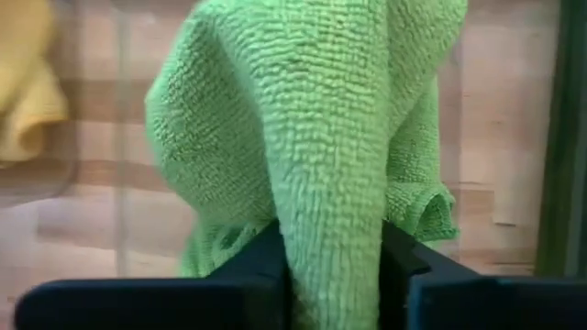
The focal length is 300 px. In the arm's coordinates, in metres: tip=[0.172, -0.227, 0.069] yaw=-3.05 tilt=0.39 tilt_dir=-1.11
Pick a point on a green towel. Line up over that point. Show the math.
Green towel: pixel (312, 119)
Where the gripper would land: (327, 217)
Gap right in the image ≈ -0.001 m
Gap up in the image ≈ 0.028 m
Image right, in the arm's axes = (cos(yaw), sin(yaw)) = (cos(-3.05), sin(-3.05)) = (-0.996, -0.091)
Image up, in the arm's axes = (-sin(yaw), cos(yaw)) = (0.091, -0.996)
Move = gap right × image right + gap up × image up = -0.001 × (-0.996, -0.091) + 0.028 × (0.091, -0.996) = (0.004, -0.028) m
New position = tip + move = (0.172, -0.227) + (0.004, -0.028) = (0.176, -0.255) m
Distance to move = √(0.004² + (-0.028)²) = 0.028 m
Lined up to begin with (within 0.02 m)? 0.028 ≥ 0.02, so no
